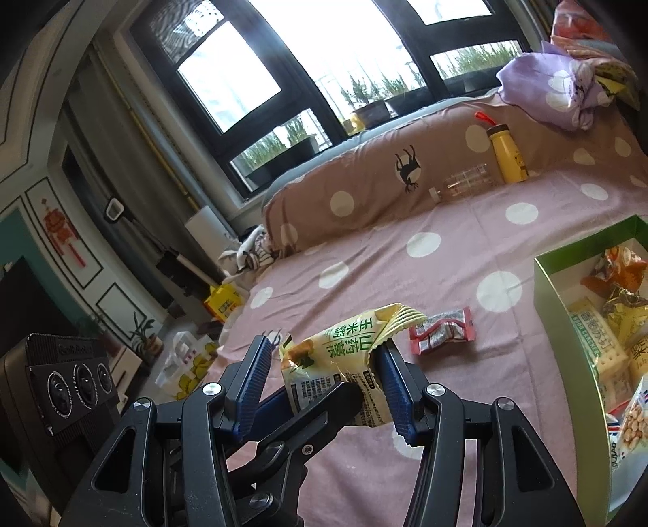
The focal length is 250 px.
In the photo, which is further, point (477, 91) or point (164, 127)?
point (164, 127)

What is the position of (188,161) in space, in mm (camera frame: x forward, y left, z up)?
(1156, 753, 656)

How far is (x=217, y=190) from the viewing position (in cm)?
127.8

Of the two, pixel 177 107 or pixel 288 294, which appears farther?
pixel 177 107

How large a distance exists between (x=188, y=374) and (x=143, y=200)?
1.101 meters

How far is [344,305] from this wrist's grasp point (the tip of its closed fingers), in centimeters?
30.8

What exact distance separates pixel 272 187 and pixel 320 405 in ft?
2.566

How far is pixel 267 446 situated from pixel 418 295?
32.4cm

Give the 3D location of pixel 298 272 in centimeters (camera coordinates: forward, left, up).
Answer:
(60.7, 5.8, 1.3)

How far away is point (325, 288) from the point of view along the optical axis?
0.497 metres

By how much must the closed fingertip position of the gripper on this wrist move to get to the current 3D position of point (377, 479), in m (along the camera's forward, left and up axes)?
(0.052, -0.052, -0.161)

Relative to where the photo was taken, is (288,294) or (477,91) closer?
(288,294)

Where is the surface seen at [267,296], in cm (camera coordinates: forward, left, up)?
(59.6, 13.3, -4.6)

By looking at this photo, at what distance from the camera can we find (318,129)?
1.168 metres

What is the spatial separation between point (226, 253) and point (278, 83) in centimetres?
90.7

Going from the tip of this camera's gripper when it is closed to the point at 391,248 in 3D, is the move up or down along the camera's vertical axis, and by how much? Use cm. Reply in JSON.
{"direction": "up", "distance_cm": 9.4}

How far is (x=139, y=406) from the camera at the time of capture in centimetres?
5.9

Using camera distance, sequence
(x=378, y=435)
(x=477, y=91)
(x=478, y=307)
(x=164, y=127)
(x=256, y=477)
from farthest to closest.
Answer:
1. (x=164, y=127)
2. (x=477, y=91)
3. (x=478, y=307)
4. (x=378, y=435)
5. (x=256, y=477)

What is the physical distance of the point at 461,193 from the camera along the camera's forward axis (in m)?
0.483

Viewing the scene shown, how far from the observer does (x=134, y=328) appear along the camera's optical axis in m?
1.830

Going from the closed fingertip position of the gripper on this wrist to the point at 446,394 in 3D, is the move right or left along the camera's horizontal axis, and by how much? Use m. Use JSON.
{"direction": "right", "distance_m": 0.042}

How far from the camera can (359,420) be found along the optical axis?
0.108 m

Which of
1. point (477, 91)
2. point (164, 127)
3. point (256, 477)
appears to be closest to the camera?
point (256, 477)

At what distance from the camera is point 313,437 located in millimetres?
83

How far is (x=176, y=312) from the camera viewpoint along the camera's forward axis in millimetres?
2181

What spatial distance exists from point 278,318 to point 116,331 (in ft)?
7.020

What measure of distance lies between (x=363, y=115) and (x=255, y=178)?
732 millimetres
